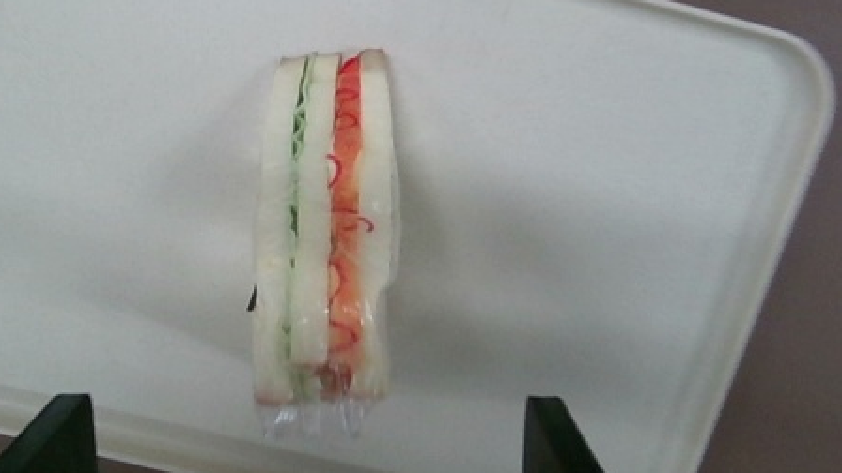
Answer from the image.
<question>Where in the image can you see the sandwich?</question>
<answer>(329,229)</answer>
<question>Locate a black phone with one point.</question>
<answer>no black phone in view</answer>
